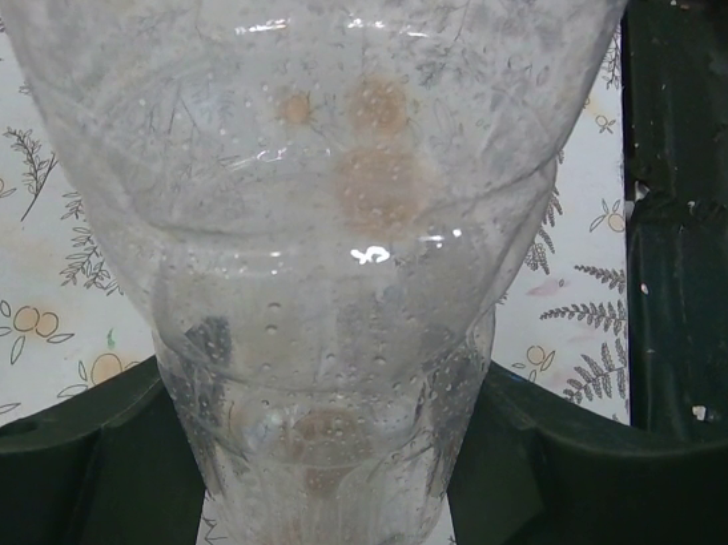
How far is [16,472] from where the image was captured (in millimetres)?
50

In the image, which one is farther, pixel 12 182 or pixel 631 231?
pixel 631 231

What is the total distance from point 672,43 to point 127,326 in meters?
0.30

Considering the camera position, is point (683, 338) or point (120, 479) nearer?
point (120, 479)

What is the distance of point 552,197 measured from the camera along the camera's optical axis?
232mm

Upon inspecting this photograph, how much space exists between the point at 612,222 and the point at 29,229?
0.791 ft

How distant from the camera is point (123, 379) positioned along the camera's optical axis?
0.316ft

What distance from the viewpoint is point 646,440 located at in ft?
0.24

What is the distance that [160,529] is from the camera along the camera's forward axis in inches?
3.69

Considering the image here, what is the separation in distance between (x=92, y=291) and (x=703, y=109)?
293 millimetres

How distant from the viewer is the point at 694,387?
217 mm

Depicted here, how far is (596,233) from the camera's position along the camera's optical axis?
0.23 m

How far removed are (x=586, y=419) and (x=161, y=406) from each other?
72 mm

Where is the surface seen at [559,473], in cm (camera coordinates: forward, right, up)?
(6.7, 2.5, -2.6)

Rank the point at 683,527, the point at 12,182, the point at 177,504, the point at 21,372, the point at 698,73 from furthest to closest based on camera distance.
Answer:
the point at 698,73 → the point at 12,182 → the point at 21,372 → the point at 177,504 → the point at 683,527

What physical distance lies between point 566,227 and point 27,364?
0.720 feet

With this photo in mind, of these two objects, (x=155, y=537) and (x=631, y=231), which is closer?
(x=155, y=537)

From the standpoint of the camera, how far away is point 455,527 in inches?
4.71

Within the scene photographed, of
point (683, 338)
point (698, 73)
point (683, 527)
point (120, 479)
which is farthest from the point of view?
point (698, 73)

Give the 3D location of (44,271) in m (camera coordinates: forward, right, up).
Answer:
(0.190, -0.122, 0.000)

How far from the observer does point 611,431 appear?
0.08 metres

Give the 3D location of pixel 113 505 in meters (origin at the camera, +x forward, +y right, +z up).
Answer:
(0.073, -0.036, -0.034)

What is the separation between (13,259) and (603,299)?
23.4 cm
